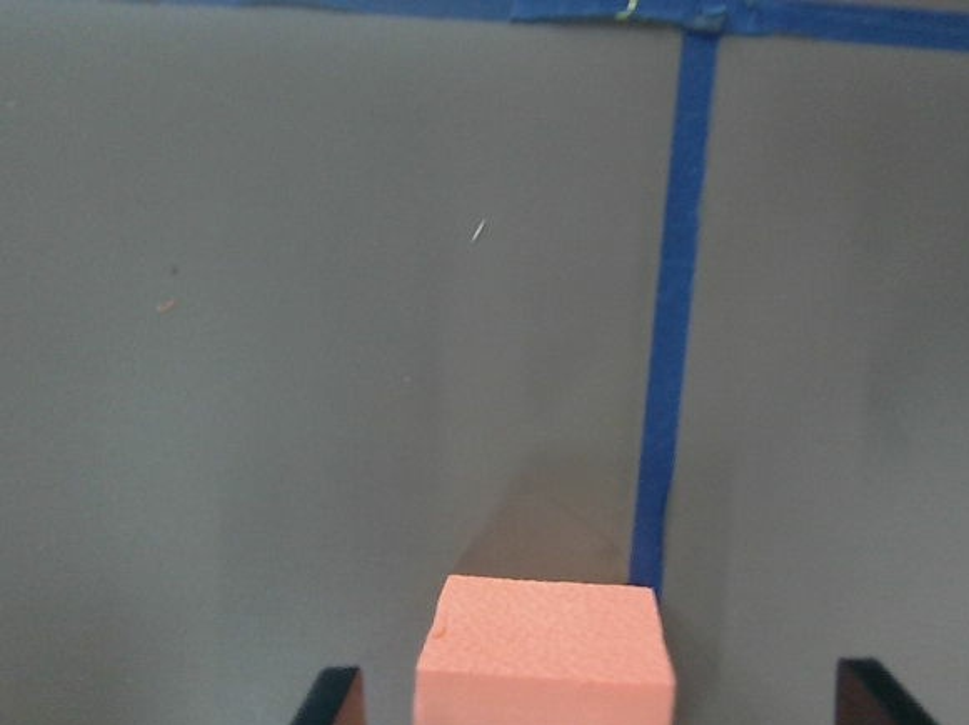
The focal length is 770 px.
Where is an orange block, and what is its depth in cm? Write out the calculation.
Pixel: (546, 679)
Edge pixels: (417, 686), (673, 697)
Size in pixels = √((673 - 417)² + (697 - 686)²) = 256 px
Actual size ≈ 5.6 cm
Depth = focal length · actual size / size in pixels = 770 · 5.6 / 256 = 16.8 cm
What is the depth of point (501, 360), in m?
0.216
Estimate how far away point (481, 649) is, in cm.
17.8
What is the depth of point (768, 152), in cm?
21.0
